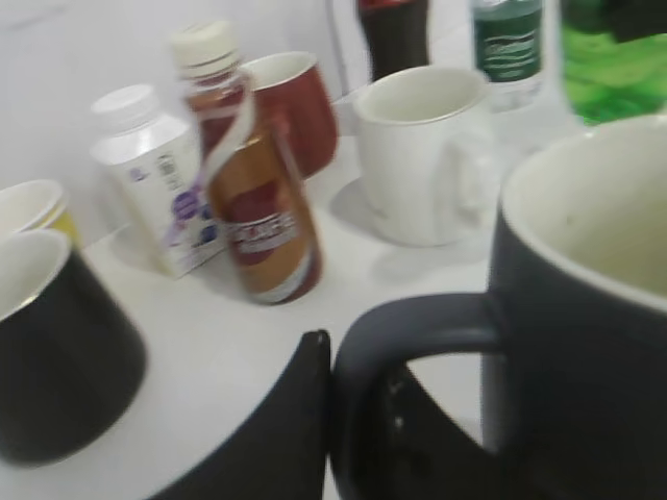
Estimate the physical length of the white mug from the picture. About 12 centimeters.
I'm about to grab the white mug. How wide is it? About 8 centimeters.
